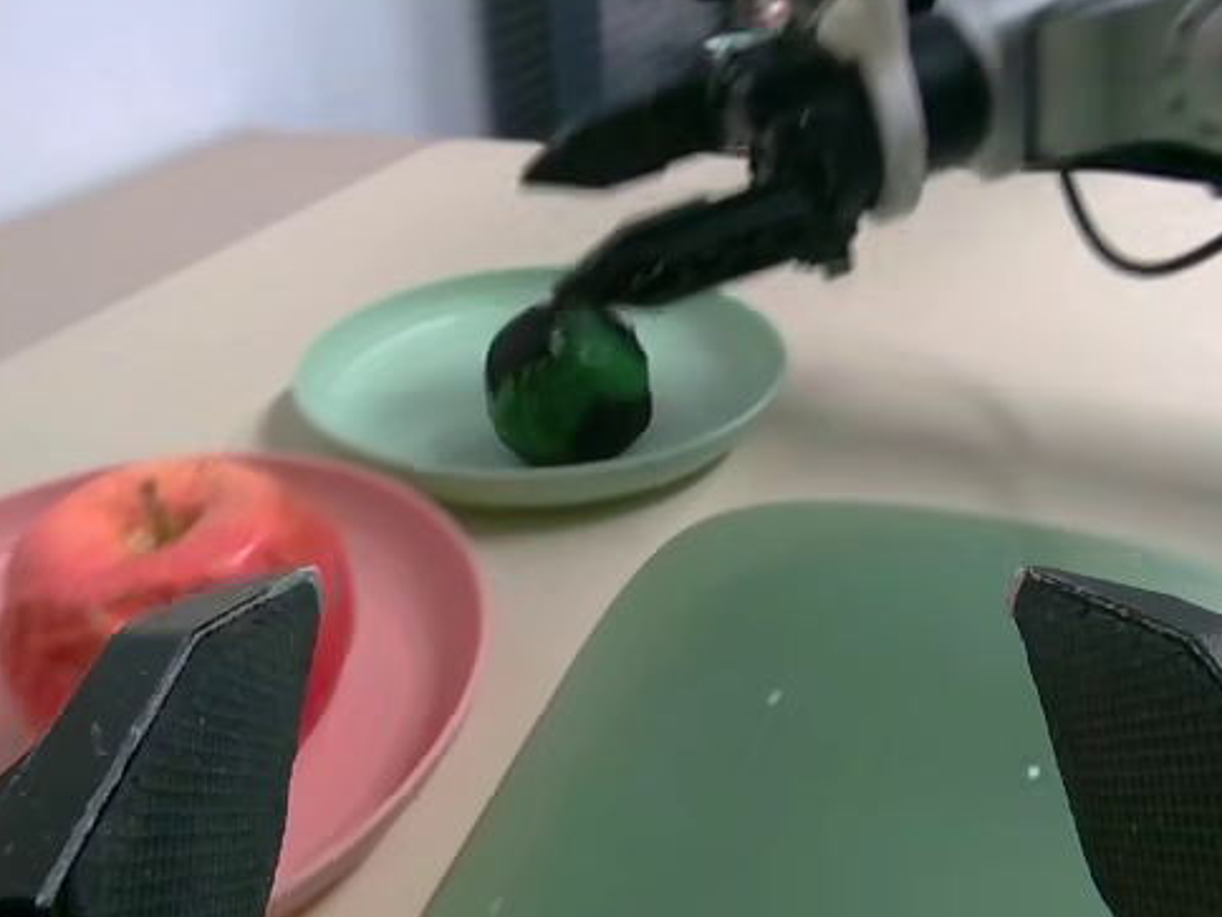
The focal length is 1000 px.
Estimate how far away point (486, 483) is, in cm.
32.3
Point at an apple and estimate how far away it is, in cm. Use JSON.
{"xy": [157, 531], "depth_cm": 22.3}
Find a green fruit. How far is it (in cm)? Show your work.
Position in the image: (566, 367)
Opposite edges: (489, 390), (647, 376)
Apparent size = sqrt((647 - 489)^2 + (390 - 376)^2) = 159 px
Real size: about 5.4 cm
Depth = focal length * real size / apparent size = 1000 * 5.4 / 159 = 34.0 cm
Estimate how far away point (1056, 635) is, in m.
0.091
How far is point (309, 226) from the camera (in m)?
0.639
